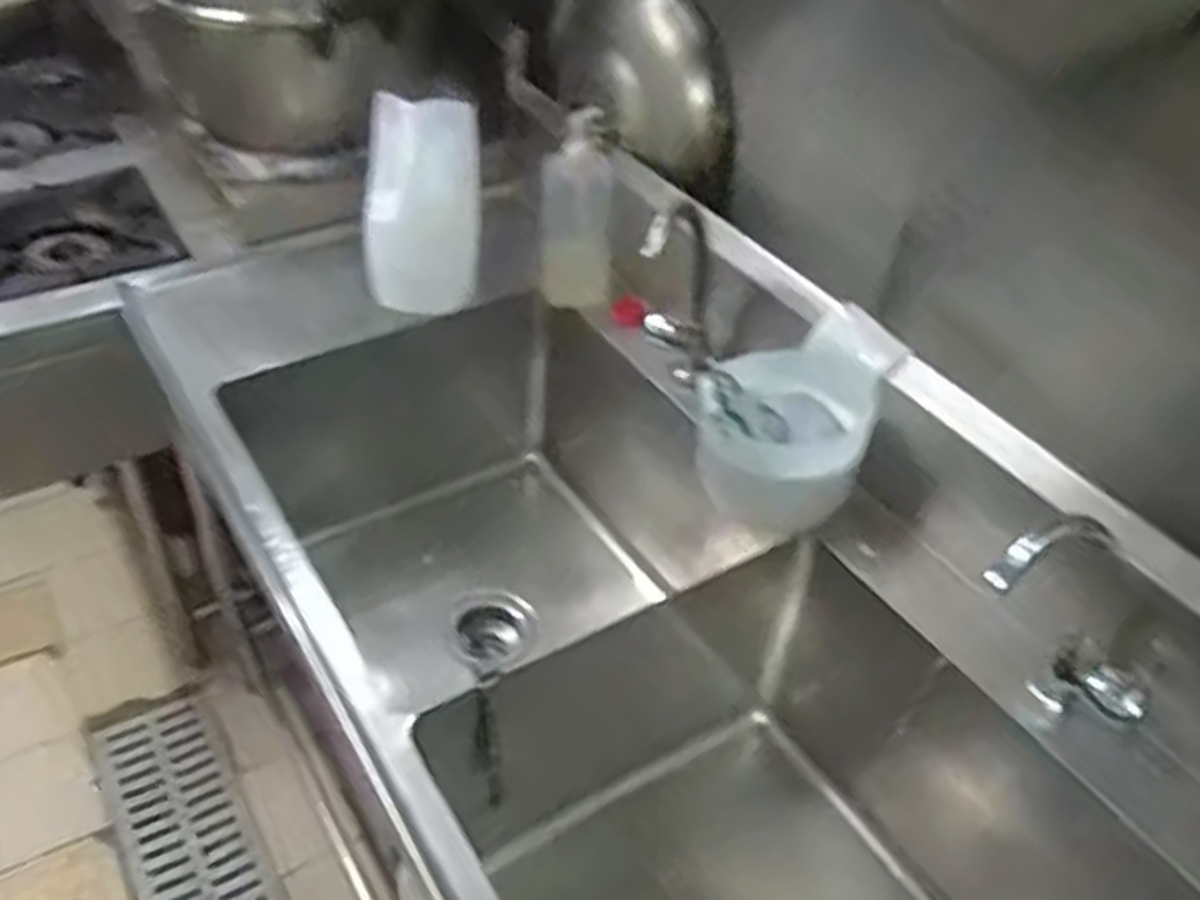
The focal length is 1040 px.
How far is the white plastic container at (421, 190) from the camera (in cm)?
133.0
